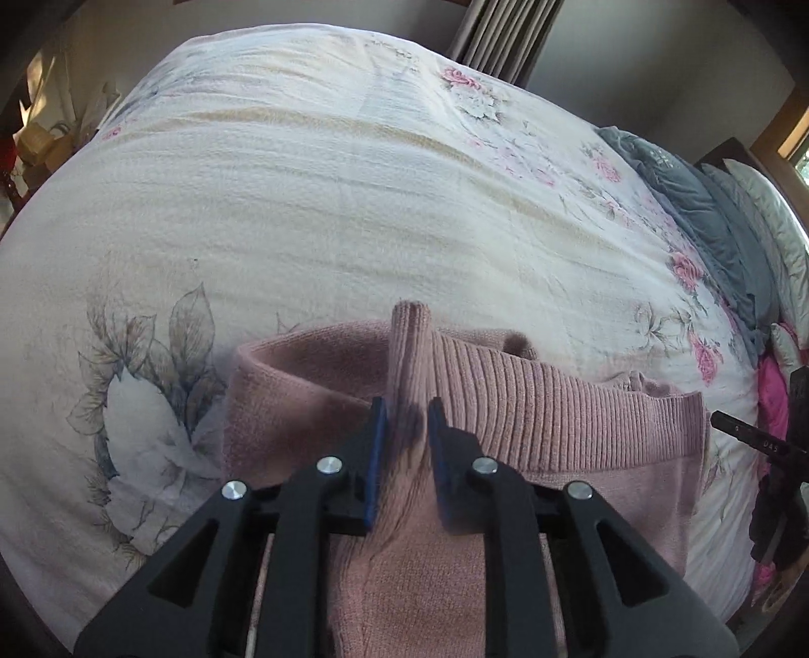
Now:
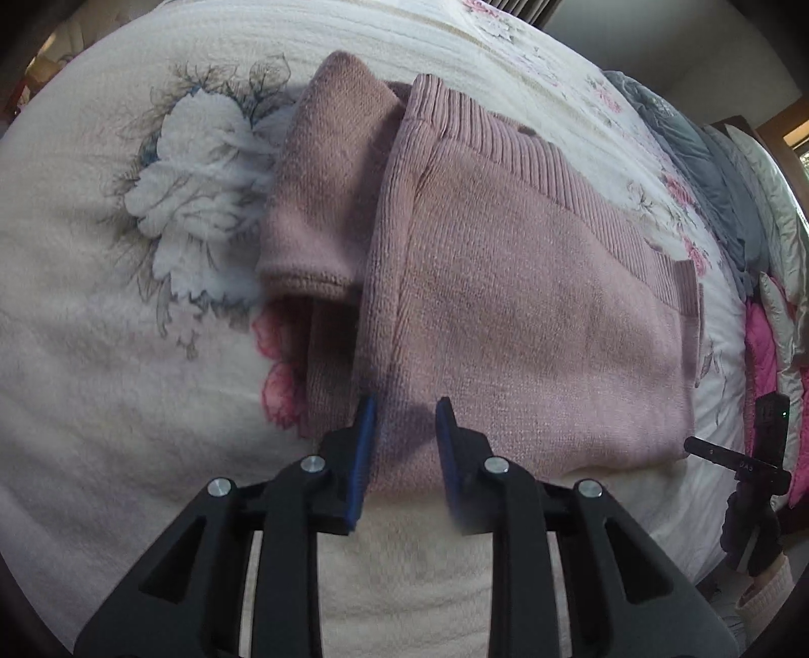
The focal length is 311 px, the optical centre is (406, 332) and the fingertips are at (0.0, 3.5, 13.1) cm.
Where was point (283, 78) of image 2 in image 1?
[207, 341]
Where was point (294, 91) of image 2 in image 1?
[221, 365]
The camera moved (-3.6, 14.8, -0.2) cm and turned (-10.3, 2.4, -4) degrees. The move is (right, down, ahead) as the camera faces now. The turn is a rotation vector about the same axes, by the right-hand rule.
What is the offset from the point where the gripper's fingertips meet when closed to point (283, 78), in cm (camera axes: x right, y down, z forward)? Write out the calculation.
Same point in image 1: (207, 341)
Lens distortion: too large to triangulate
Estimated depth ~ 15.1 cm
Right of the camera ~ -8.7 cm
Down from the camera ~ -17.9 cm
Offset = (right, down, depth) - fingertips = (-8.7, -17.9, 15.1) - (0.0, 3.5, 13.1) = (-8.7, -21.4, 2.0) cm
Between the fingers? no
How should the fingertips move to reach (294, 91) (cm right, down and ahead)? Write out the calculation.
Same point in image 1: (221, 365)
Lens distortion: too large to triangulate
Estimated depth ~ 15.4 cm
Right of the camera ~ -7.7 cm
Down from the camera ~ -16.4 cm
Offset = (right, down, depth) - fingertips = (-7.7, -16.4, 15.4) - (0.0, 3.5, 13.1) = (-7.7, -19.9, 2.3) cm
Between the fingers? no
